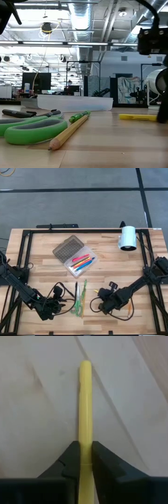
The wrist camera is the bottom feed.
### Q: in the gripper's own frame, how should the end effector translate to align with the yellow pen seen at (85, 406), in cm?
0.1cm right; 2.8cm up

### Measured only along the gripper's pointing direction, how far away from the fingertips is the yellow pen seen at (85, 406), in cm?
0.8cm

